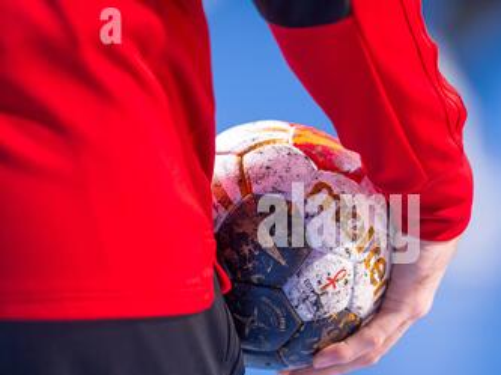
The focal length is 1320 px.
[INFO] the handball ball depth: 981 millimeters
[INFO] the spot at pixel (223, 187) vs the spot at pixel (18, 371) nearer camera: The spot at pixel (18, 371)
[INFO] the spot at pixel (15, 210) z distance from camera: 710 millimeters
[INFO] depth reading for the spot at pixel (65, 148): 715 millimeters
